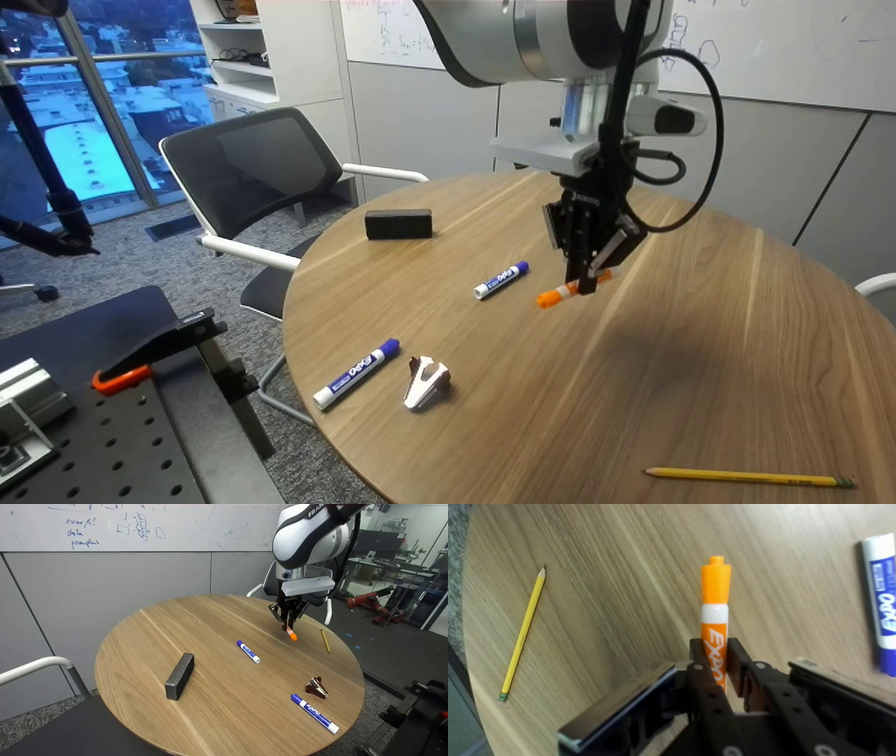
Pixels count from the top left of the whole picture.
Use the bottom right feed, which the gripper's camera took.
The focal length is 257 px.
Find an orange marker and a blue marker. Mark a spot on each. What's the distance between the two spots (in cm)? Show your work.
Orange marker: at (715, 616), depth ≈ 16.5 cm
Blue marker: at (884, 605), depth ≈ 20.8 cm
Difference in the image plane ≈ 14.4 cm
Depth difference = 20.8 − 16.5 = 4.3 cm
Distance = √(difference in the image plane² + depth difference²) = √(14.4² + 4.3²) = 15.0 cm
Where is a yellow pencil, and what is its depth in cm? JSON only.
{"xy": [523, 633], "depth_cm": 28.4}
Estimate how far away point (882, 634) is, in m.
0.217
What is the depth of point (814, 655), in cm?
24.2
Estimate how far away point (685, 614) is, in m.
0.251
